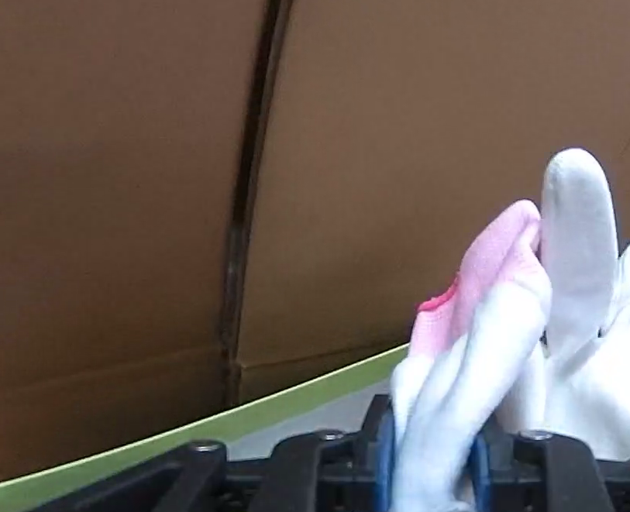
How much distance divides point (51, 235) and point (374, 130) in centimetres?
12.7

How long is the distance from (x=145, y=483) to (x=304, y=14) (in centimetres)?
15.2

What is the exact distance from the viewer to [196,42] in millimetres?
175

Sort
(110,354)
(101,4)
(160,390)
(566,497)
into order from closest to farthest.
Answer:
(566,497) < (101,4) < (110,354) < (160,390)

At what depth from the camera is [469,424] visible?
11.2 cm

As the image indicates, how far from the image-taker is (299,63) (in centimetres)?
19.1

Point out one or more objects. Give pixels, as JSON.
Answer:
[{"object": "light green box", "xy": [156, 450]}]

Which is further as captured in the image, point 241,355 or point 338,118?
point 241,355

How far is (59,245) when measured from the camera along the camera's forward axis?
192 mm

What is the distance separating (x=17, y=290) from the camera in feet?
0.63

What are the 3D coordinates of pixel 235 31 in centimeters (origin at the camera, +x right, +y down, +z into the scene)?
(-2.8, -7.3, 17.9)

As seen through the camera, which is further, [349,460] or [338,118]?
[338,118]

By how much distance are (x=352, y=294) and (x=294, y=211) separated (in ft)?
0.19

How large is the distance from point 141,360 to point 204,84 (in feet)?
0.39

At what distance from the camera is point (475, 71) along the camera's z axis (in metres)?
0.22

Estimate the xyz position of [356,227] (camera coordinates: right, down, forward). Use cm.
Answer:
(1.7, -1.2, 24.3)

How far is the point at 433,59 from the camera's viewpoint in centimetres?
21.1

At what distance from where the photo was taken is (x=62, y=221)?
0.615 feet
